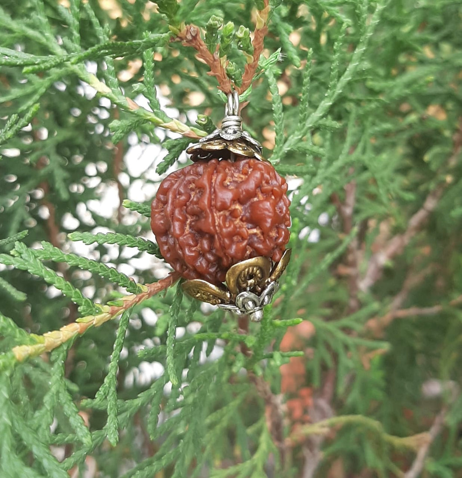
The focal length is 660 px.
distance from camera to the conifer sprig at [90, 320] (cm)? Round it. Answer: 11 centimeters
